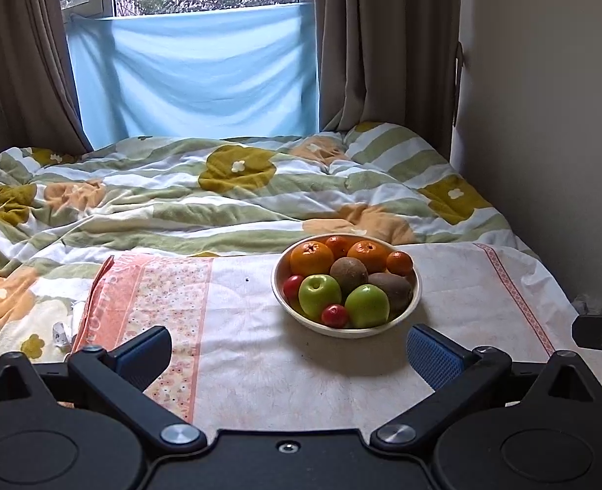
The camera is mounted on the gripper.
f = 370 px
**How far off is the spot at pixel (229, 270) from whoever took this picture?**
55 centimetres

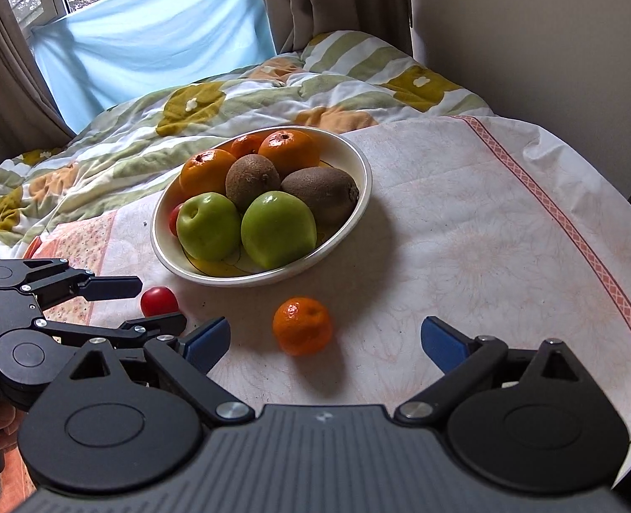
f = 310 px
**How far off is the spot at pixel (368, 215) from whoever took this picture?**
27 centimetres

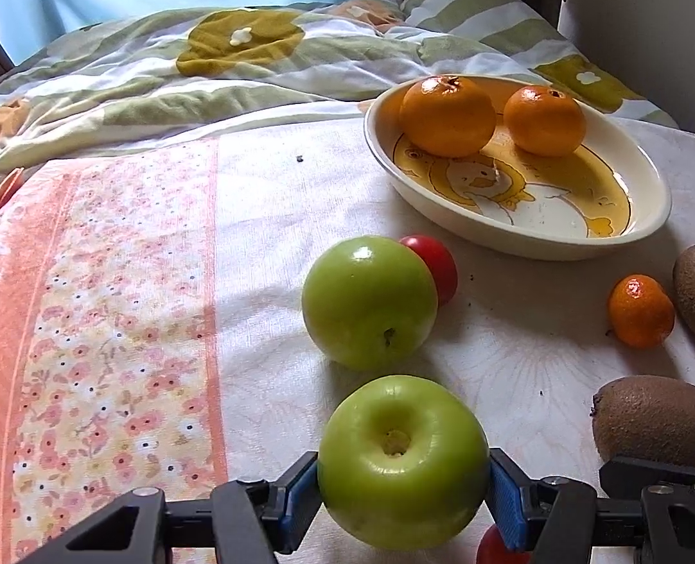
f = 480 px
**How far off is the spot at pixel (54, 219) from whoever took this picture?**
29 centimetres

